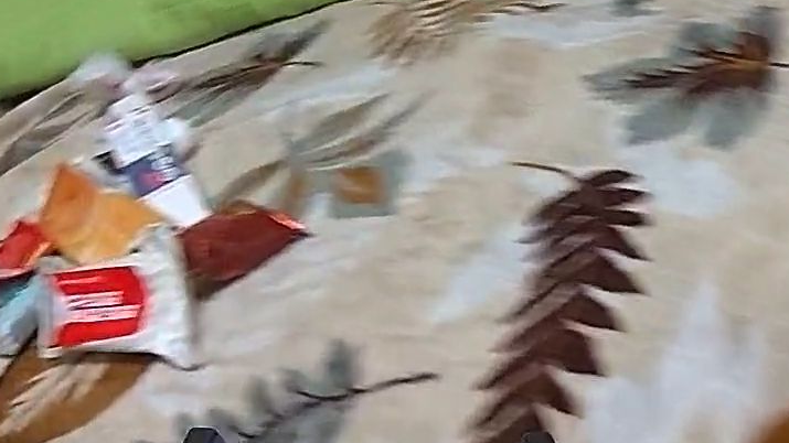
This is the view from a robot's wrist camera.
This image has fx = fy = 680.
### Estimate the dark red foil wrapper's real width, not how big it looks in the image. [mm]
38

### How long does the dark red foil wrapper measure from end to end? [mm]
57

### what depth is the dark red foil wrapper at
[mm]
351

